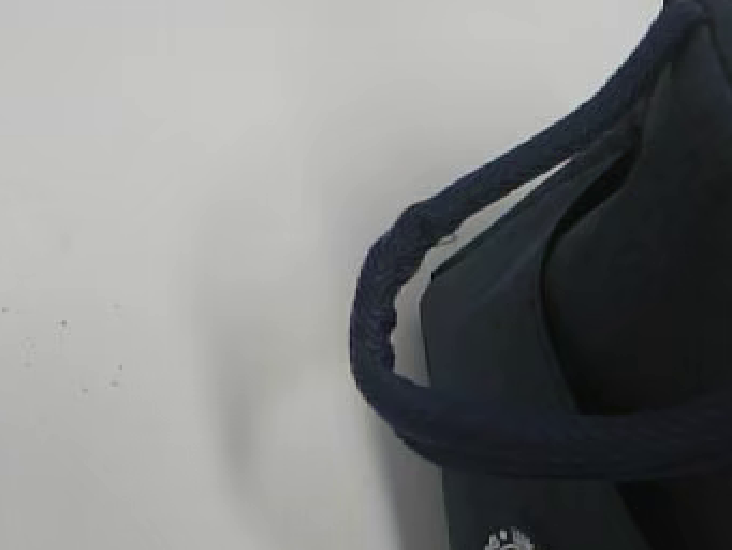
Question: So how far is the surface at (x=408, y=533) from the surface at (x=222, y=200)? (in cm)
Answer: 14.6 centimetres.

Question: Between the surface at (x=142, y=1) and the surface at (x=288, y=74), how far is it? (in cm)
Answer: 7.0 centimetres.

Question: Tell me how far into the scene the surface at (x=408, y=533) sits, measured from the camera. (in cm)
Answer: 34.4 centimetres.

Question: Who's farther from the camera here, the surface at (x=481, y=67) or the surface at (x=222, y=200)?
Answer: The surface at (x=481, y=67).

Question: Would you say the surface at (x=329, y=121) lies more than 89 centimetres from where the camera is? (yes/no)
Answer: No.

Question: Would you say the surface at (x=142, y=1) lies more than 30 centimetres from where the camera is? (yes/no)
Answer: Yes.

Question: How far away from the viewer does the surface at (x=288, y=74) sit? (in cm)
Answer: 44.6 centimetres.

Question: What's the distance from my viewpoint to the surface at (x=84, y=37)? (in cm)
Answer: 43.8 centimetres.

